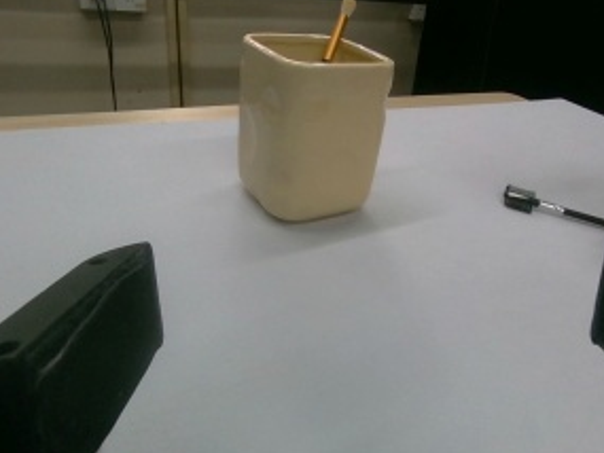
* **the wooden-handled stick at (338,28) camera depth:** 329mm
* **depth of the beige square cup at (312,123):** 276mm
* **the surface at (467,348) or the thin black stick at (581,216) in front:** the surface at (467,348)
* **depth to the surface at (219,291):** 255mm
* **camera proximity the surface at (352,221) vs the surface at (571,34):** the surface at (352,221)
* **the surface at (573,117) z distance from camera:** 606mm
